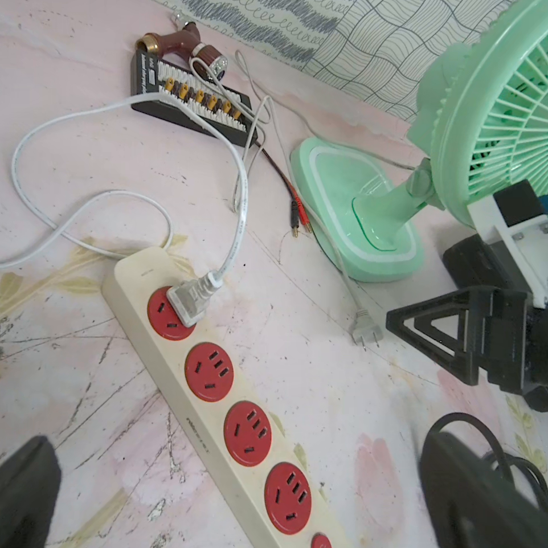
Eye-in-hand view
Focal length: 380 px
### Which direction, left or right as seen in the image, should the power strip at (284, 514) be nudged to get it closer to the green fan at (546, 103)?
Right.

### If you were moving the plug at (189, 296) instead, would you move it left or right, as the camera sees it, to put it dead centre?
Right.

### From the camera's view, to sweep the green fan at (546, 103) away from the gripper, do you sweep to the left?
No.

### If a wiper moved rightward across the whole photo, which would it pass later, the power strip at (284, 514) or the plug at (189, 296)?
The power strip.

